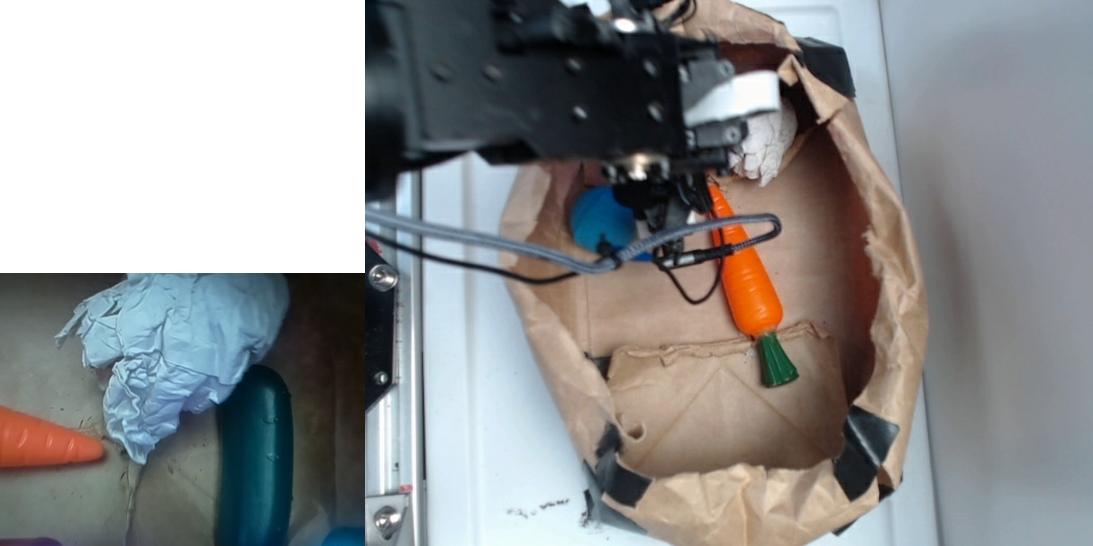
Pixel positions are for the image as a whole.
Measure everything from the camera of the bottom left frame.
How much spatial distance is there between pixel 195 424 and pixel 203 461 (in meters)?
0.014

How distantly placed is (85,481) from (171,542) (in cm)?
3.7

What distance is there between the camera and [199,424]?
0.117m

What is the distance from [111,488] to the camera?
106 millimetres

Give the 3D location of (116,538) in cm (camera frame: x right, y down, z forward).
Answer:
(-2.3, 4.4, 10.3)

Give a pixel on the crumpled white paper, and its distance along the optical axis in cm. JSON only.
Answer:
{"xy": [179, 333], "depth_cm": 7.1}

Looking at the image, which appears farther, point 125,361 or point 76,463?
point 76,463

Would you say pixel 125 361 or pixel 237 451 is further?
pixel 237 451

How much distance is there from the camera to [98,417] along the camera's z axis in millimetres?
108

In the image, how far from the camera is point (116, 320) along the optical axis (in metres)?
0.073

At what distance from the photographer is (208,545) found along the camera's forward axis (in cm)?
11.1

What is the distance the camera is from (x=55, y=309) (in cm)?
11.0

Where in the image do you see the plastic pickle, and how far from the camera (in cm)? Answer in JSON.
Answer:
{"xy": [253, 471], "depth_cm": 10.4}

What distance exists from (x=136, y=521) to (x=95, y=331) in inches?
2.52

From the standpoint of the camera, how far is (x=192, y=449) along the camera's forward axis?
115 millimetres

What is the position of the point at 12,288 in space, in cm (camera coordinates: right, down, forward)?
(-5.7, -4.1, 10.7)

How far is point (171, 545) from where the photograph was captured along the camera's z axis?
107 mm
